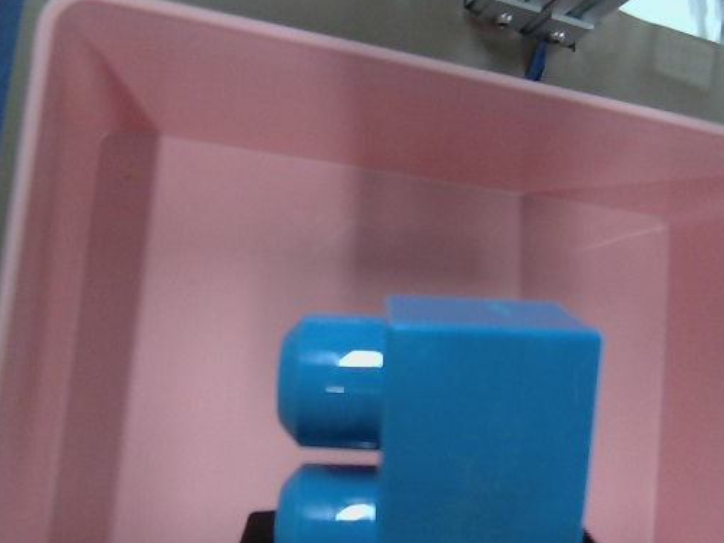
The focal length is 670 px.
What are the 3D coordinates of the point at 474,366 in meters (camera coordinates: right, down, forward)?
(0.020, 0.017, 0.120)

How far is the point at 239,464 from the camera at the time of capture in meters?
0.303

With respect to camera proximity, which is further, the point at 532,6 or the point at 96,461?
the point at 532,6

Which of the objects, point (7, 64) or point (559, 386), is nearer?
point (559, 386)

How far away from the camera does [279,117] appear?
11.14 inches

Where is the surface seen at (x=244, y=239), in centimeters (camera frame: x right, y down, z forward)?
(-5.5, -1.5, 31.3)

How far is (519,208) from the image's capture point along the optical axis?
36.0 centimetres

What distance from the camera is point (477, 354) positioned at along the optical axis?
12.0cm

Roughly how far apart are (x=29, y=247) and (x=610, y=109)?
20.9cm

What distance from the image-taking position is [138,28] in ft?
0.708

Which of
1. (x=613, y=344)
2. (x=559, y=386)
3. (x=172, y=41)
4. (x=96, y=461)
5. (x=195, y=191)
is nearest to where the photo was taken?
(x=559, y=386)

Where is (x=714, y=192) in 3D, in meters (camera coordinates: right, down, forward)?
(0.183, -0.041, 0.348)

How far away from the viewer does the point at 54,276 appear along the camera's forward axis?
23.4 cm

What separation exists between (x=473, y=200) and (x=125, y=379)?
0.630 ft

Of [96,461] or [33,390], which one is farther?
[96,461]

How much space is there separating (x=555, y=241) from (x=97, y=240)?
0.232m

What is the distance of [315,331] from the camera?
13.7 centimetres

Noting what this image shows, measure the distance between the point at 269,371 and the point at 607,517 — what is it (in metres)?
0.204

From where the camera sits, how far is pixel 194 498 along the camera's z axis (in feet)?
0.968

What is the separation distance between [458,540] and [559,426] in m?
0.028

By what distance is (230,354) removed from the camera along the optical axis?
0.306 m

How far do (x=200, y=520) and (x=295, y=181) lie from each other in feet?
0.532

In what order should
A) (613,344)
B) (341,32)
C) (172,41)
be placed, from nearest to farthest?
(172,41) < (341,32) < (613,344)
